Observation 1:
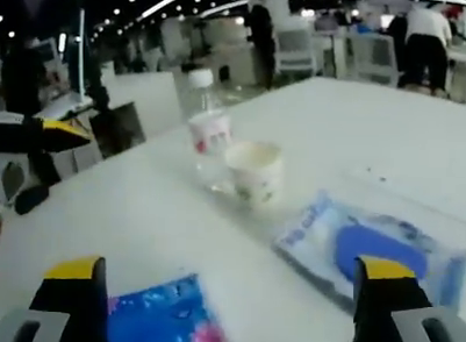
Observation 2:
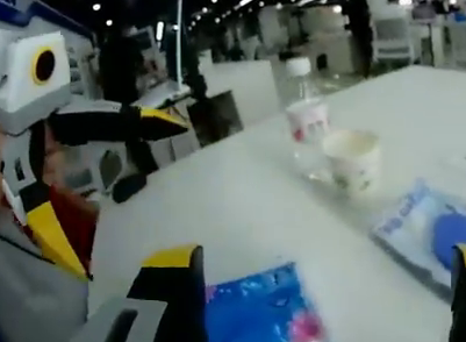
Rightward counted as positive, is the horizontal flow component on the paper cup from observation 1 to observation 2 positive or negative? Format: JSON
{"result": "positive"}
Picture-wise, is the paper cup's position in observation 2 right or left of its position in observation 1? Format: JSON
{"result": "right"}
